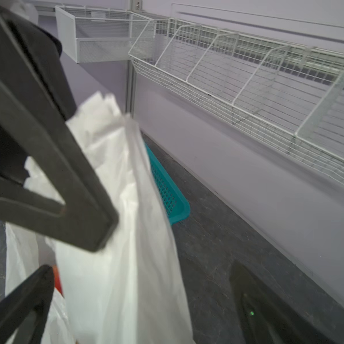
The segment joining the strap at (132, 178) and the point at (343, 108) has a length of 48 cm.
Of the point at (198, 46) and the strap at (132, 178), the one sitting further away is the point at (198, 46).
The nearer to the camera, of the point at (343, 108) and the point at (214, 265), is the point at (343, 108).
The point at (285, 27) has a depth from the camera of 41 cm.
